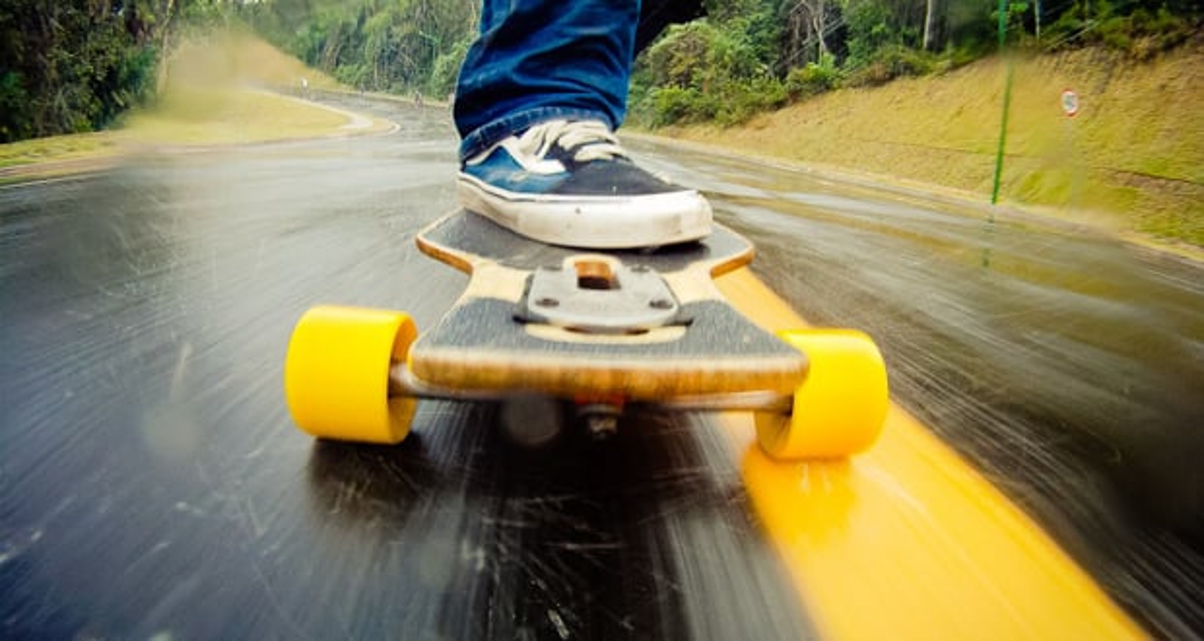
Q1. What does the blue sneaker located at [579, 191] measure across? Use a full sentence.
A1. The blue sneaker located at [579, 191] measures 10cm across.

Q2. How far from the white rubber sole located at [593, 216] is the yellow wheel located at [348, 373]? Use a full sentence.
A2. A straight line from the yellow wheel located at [348, 373] to the white rubber sole located at [593, 216] would be 21cm long.

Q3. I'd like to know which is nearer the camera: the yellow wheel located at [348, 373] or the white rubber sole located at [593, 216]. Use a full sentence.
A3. Comparing how far the yellow wheel located at [348, 373] and the white rubber sole located at [593, 216] are from the camera, the nearer is the yellow wheel.

